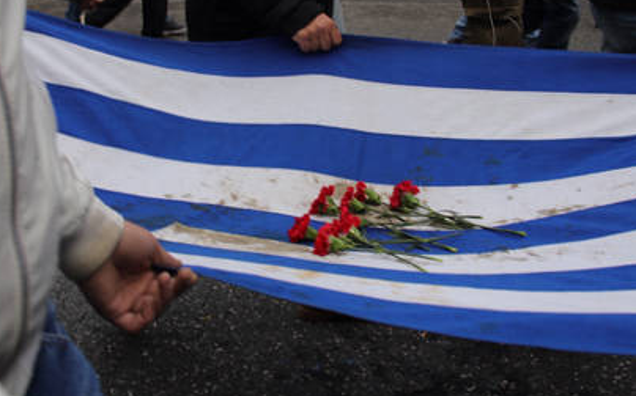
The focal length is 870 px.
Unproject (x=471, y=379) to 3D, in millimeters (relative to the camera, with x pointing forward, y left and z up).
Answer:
(2750, -470, -556)

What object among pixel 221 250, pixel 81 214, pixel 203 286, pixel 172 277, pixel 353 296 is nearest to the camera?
pixel 81 214

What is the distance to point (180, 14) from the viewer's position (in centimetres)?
853

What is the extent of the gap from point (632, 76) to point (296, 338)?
1.42 metres

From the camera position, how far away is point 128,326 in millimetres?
1405

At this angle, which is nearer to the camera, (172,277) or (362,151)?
(172,277)

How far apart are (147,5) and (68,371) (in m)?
6.11

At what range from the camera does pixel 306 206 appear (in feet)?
9.02

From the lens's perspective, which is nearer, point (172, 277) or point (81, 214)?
point (81, 214)

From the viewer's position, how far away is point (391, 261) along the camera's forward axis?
7.86 ft

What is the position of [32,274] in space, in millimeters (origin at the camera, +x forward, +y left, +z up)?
(935, 309, -82)

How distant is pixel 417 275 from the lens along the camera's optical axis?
2.24 m

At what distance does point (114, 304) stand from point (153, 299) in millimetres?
85

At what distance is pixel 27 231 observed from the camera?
3.06 ft

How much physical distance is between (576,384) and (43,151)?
2.12 metres

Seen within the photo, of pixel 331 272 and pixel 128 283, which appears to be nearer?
pixel 128 283

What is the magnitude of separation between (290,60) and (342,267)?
1.06m

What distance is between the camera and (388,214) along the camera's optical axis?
2651 millimetres

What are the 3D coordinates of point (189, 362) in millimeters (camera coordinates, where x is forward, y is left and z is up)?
(2844, 416, -530)

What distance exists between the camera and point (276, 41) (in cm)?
309

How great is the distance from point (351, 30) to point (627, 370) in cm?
519

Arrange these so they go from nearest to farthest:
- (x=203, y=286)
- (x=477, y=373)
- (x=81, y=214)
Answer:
(x=81, y=214), (x=477, y=373), (x=203, y=286)

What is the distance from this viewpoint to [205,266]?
2106 millimetres
